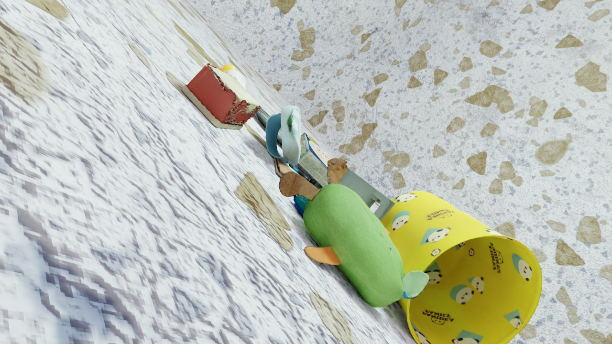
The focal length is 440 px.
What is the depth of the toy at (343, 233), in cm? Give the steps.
Edges: (276, 160), (384, 306)
Physical size across the view ≈ 26.9 cm
Size in pixels = √((384 - 276)² + (306 - 160)²) = 182 px
Depth = focal length × physical size / size in pixels = 440 × 26.9 / 182 = 65.0 cm
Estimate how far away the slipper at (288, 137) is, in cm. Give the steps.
Edges: (290, 105), (290, 165)
Physical size across the view ≈ 12.3 cm
Size in pixels = 165 - 105 = 60 px
Depth = focal length × physical size / size in pixels = 440 × 12.3 / 60 = 90.2 cm
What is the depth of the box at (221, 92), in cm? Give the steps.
Edges: (196, 74), (245, 123)
Physical size across the view ≈ 11.8 cm
Size in pixels = √((245 - 196)² + (123 - 74)²) = 69 px
Depth = focal length × physical size / size in pixels = 440 × 11.8 / 69 = 75.2 cm
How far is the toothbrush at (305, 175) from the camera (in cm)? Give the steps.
Edges: (287, 164), (319, 187)
Physical size across the view ≈ 8.8 cm
Size in pixels = √((319 - 287)² + (187 - 164)²) = 39 px
Depth = focal length × physical size / size in pixels = 440 × 8.8 / 39 = 99.3 cm
